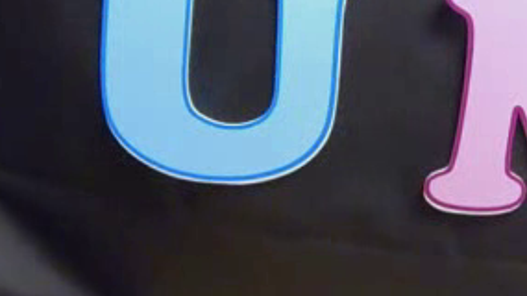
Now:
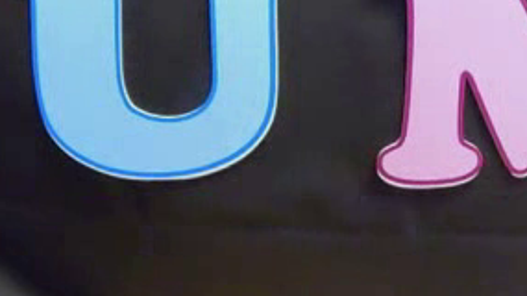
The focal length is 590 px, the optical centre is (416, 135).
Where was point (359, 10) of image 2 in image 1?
[421, 37]
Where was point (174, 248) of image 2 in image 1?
[218, 249]
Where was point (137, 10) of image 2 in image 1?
[206, 18]
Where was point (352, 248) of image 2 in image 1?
[390, 264]
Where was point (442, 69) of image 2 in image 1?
[496, 102]
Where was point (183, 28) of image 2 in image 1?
[250, 40]
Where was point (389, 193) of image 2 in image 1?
[433, 216]
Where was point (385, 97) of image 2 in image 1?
[438, 123]
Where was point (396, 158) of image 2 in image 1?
[443, 183]
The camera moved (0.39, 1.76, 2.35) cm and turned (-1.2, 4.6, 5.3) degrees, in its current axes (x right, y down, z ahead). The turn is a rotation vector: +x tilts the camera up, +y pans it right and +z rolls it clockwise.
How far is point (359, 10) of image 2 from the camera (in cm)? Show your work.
In image 1: (421, 37)
Lens distortion: too large to triangulate
Depth by eye ~ 60.5 cm
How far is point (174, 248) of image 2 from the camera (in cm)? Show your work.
In image 1: (218, 249)
Lens distortion: too large to triangulate
Depth by eye ~ 66.9 cm
